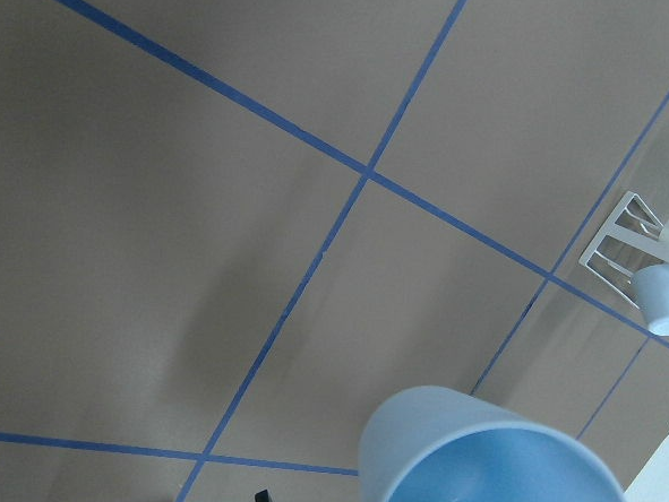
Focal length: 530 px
<question>closer one? point column 104, row 144 / point column 242, row 247</question>
<answer>Point column 104, row 144.</answer>
<question>Point column 529, row 139 or point column 58, row 408: which one is farther away from the camera?</question>
<answer>Point column 529, row 139.</answer>
<question>Which is closer to the camera if you compare point column 51, row 313 and point column 332, row 280?</question>
<answer>Point column 51, row 313.</answer>
<question>Find the depth of point column 43, row 438. Give it in centimetres.</question>
<answer>52.6 cm.</answer>
<question>Estimate the real-world distance between point column 51, row 313 and point column 332, row 280. Give it in centimetres.</question>
<answer>29.2 cm.</answer>
